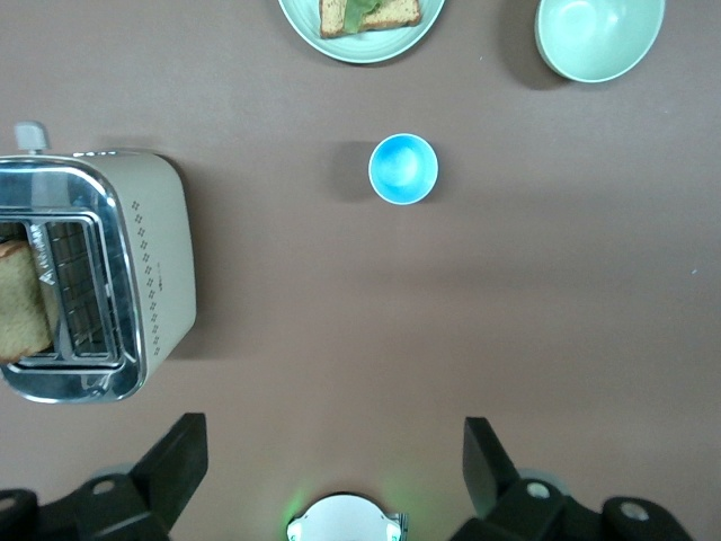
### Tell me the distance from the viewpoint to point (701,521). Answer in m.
0.750

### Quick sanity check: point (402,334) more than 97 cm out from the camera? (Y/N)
N.

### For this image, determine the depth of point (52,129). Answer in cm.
53.9

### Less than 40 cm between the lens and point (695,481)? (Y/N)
N.

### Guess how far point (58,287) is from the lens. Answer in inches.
16.5

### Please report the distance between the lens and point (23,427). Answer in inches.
26.2

